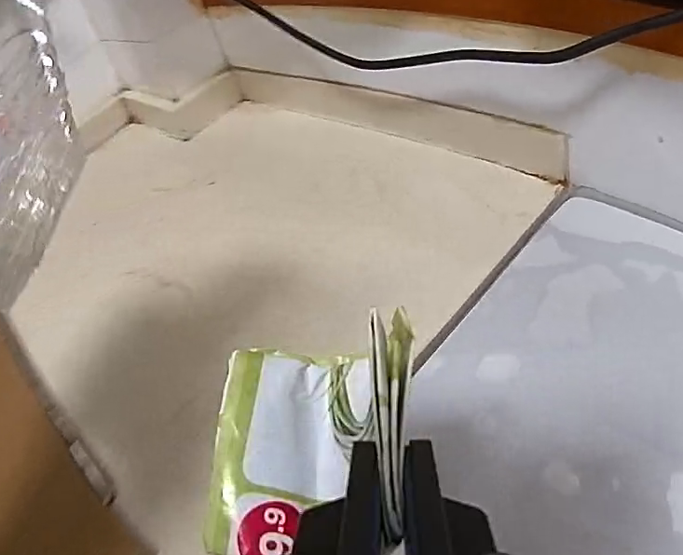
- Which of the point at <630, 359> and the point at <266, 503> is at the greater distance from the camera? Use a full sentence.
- Given the point at <630, 359> and the point at <266, 503>, the farther one from the lens is the point at <630, 359>.
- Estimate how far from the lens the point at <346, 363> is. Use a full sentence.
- The point at <346, 363> appears at a camera distance of 5.7 in.
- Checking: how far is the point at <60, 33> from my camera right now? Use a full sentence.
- The point at <60, 33> sits 23.0 in from the camera.
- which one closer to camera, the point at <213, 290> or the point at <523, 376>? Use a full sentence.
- Depth-wise, of the point at <213, 290> and the point at <523, 376>, the nearer is the point at <523, 376>.
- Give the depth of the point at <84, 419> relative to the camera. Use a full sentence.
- The camera depth at the point at <84, 419> is 13.8 in.
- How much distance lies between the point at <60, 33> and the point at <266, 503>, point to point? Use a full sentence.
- The estimated distance from the point at <266, 503> to the point at <60, 33> is 26.1 in.
